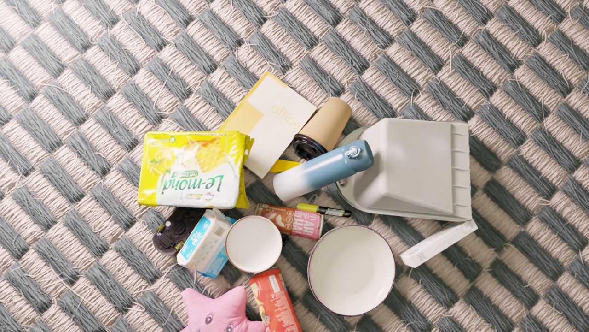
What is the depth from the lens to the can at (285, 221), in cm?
91.2
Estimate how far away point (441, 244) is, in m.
0.881
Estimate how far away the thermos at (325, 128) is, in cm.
92.5
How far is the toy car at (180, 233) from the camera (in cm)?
91.8
